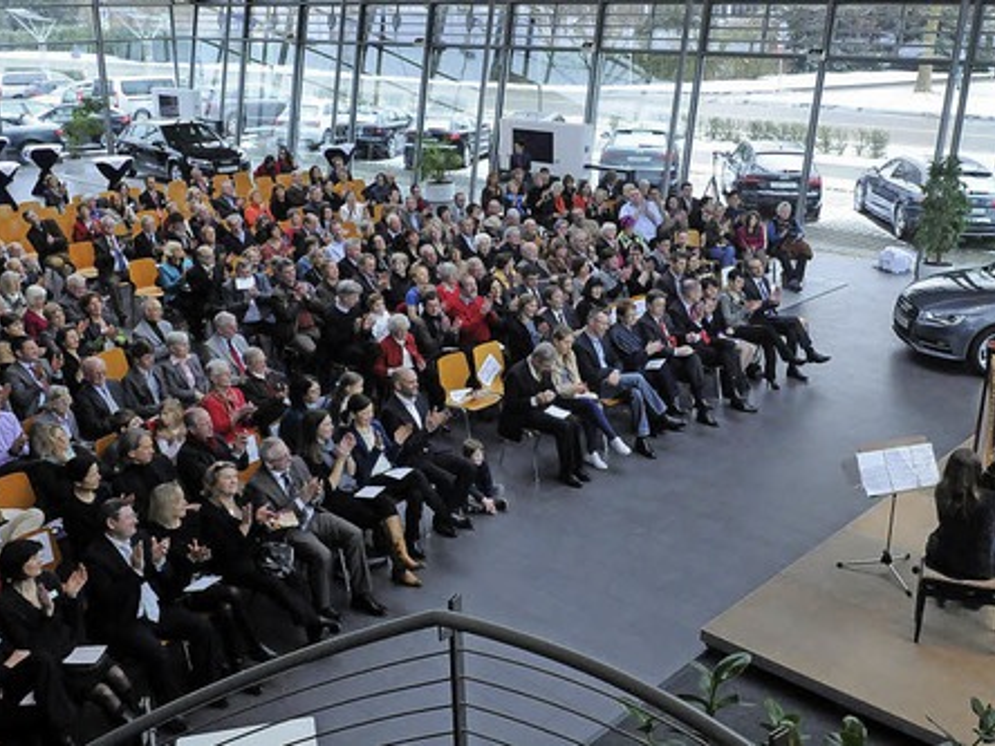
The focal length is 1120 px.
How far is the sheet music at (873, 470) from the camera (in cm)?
687.9
